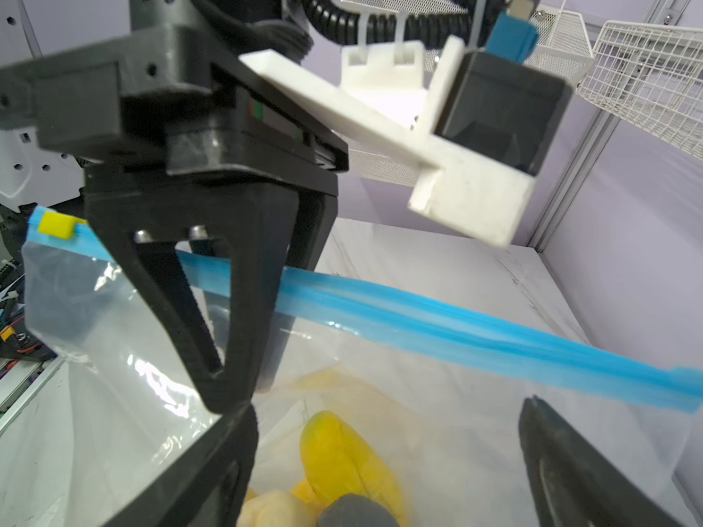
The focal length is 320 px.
Prompt: from the fingertips, is the slider at (54, 226) under 0.4 metres away
True or false?
Response: True

